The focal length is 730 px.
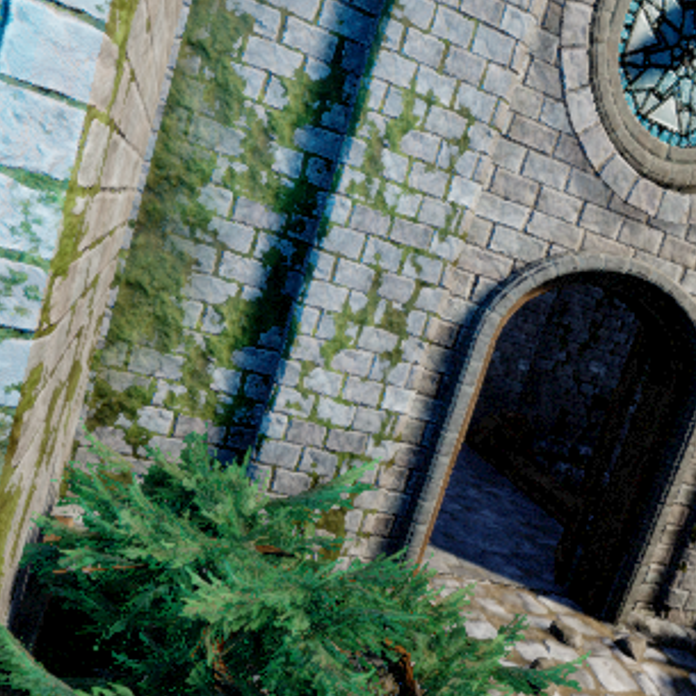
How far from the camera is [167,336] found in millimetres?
4903

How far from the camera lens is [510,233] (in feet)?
17.0

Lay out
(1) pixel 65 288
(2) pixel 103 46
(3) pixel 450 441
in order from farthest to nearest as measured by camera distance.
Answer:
1. (3) pixel 450 441
2. (1) pixel 65 288
3. (2) pixel 103 46

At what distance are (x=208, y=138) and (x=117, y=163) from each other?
6.77 feet

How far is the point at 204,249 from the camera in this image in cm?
485

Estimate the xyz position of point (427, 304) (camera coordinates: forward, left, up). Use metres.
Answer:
(5.03, -0.57, 0.29)

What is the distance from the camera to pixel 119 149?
8.88 feet

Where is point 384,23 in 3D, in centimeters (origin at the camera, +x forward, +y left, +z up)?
(462, -25, 199)

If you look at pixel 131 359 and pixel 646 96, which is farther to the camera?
pixel 646 96

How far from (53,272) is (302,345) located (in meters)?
3.02

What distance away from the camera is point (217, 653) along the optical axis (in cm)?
260

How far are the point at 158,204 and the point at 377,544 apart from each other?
2837mm

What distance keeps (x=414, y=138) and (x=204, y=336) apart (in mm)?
1891

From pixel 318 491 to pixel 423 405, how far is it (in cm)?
166

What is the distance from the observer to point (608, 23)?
5.13 metres

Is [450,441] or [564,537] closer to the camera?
[450,441]

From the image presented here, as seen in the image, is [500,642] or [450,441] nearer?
[500,642]

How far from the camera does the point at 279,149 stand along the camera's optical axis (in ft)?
15.8

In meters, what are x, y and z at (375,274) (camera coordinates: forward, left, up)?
(4.91, -0.20, 0.47)

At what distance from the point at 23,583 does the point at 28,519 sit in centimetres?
93

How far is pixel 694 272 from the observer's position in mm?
5575

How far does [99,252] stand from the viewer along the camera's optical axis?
2.98 meters

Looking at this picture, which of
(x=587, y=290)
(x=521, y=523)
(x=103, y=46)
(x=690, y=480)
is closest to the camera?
(x=103, y=46)
